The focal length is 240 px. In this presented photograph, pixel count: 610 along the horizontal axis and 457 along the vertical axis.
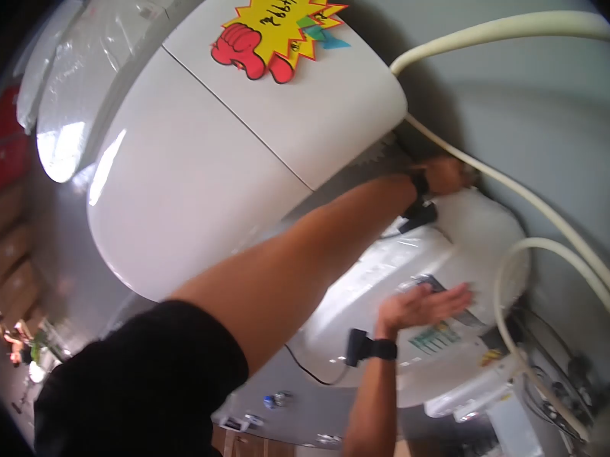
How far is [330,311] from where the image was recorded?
46.0 centimetres

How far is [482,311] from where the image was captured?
37.1 centimetres

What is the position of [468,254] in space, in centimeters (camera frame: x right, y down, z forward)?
(27.0, 4.0, 31.9)

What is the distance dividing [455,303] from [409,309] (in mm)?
97

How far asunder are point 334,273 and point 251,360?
0.409 feet

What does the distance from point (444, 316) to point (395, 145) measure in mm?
568

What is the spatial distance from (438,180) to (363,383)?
0.378 meters

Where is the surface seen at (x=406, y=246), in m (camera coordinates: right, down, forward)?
(0.174, 0.030, 0.377)

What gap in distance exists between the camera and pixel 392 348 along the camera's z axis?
357 millimetres

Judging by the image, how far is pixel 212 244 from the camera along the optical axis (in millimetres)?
375

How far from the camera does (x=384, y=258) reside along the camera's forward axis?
397 millimetres

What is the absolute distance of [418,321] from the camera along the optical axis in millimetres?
383

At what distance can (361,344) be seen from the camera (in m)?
0.375

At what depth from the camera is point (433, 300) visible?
0.357 metres

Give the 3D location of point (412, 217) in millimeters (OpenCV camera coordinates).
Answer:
(164, -19, 332)

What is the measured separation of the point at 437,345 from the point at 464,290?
236 mm

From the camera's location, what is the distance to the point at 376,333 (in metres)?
0.378
